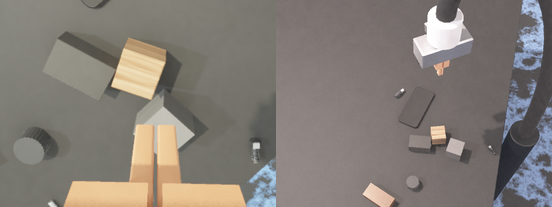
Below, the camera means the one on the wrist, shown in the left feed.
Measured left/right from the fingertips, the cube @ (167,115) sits 1.1 cm right.
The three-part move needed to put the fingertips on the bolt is 11.2 cm right, 15.5 cm down and 24.0 cm forward.
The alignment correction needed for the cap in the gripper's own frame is 14.1 cm left and 15.6 cm down.
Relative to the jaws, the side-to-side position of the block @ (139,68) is 1.6 cm left.
